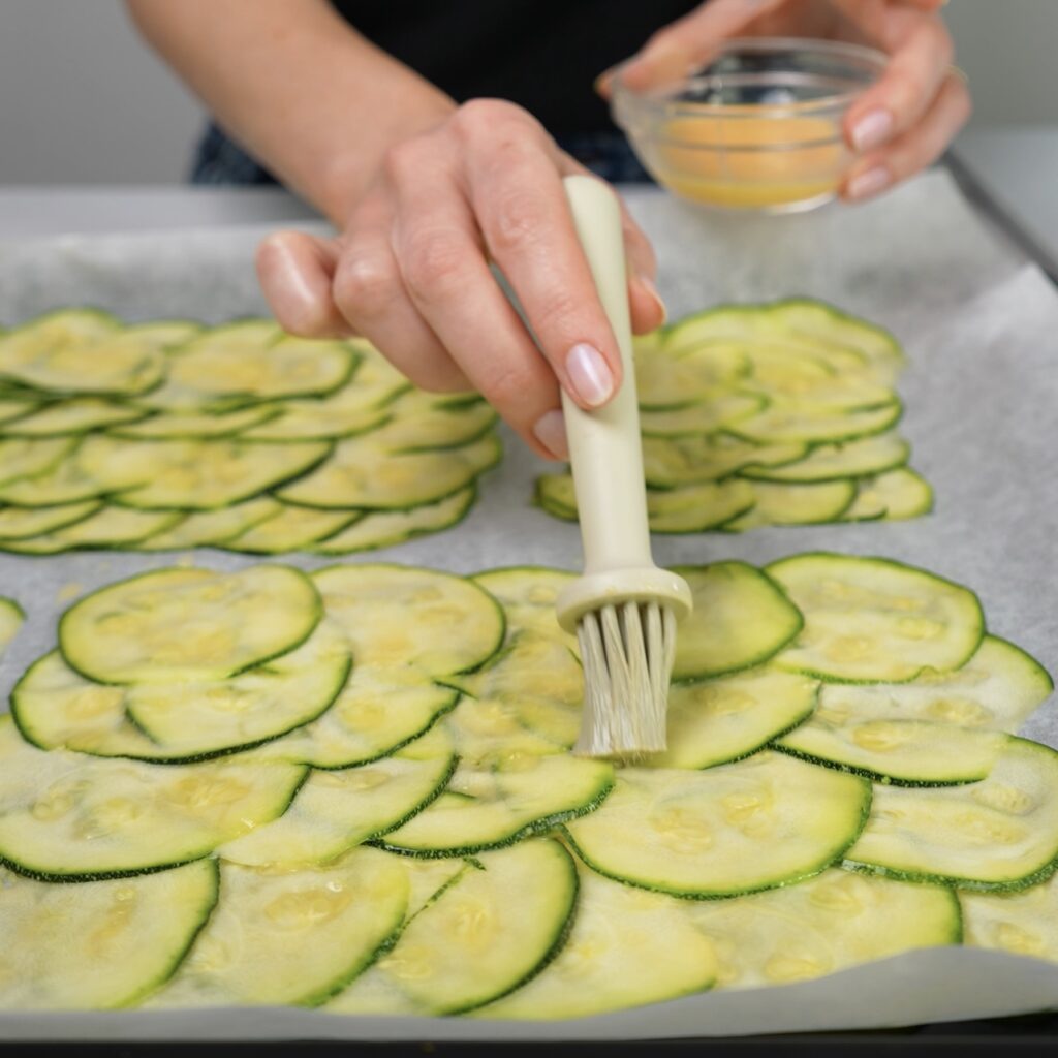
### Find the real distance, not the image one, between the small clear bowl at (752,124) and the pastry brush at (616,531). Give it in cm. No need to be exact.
About 25 cm.

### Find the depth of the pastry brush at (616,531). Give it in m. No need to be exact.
0.52 m, roughly.

